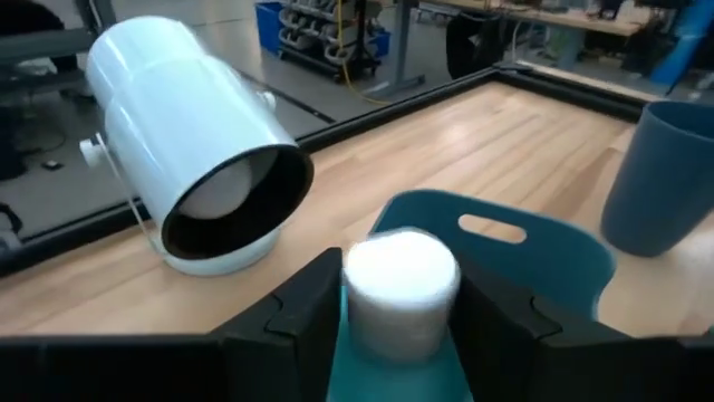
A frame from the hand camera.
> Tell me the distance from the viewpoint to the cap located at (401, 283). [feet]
about 0.3 feet
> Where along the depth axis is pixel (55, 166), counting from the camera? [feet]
about 6.5 feet
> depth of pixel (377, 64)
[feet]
about 11.1 feet
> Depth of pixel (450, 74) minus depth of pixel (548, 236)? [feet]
about 9.6 feet
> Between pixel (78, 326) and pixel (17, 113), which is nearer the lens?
pixel (78, 326)
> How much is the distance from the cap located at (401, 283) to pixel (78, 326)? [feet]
about 0.9 feet
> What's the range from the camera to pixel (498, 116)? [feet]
about 1.9 feet
